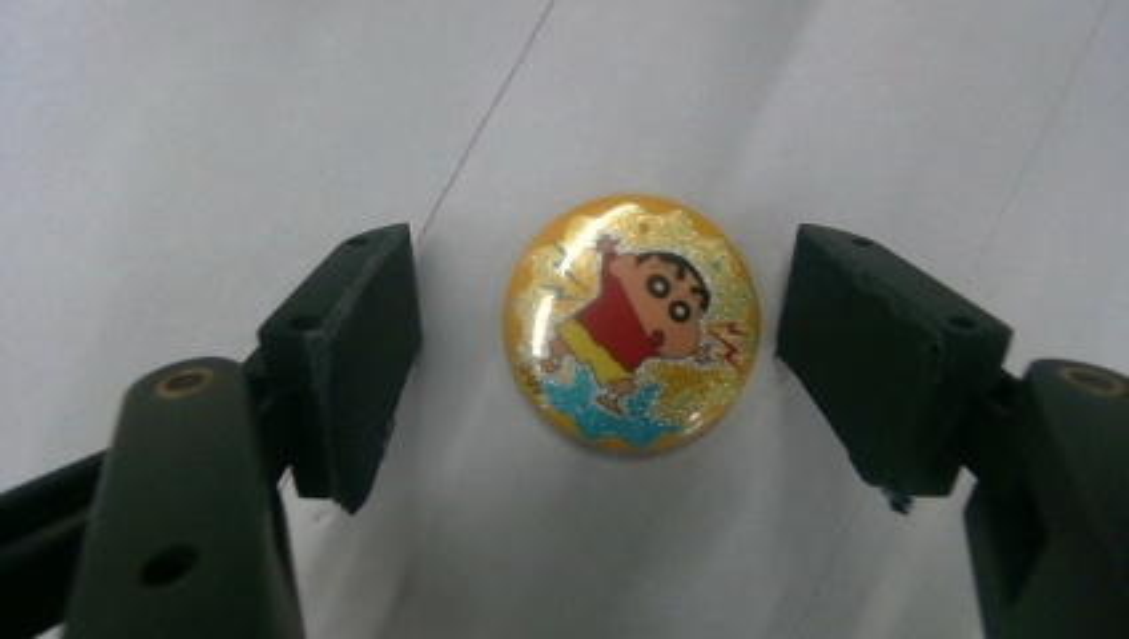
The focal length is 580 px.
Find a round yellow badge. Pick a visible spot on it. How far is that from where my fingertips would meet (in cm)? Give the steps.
Where the fingertips would meet: at (590, 294), depth ≈ 10.8 cm
Round yellow badge: at (632, 323), depth ≈ 9.8 cm
Forward = object depth - fingertip depth = 9.8 - 10.8 = -1.0 cm
Right of the fingertips ≈ 0.7 cm
Down from the fingertips ≈ 0.5 cm
Straight-line distance = √(forward² + right² + down²) = √((-1.0)² + 0.7² + 0.5²) = 1.3 cm
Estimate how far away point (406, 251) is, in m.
0.09
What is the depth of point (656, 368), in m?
0.10
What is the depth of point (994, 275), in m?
0.11
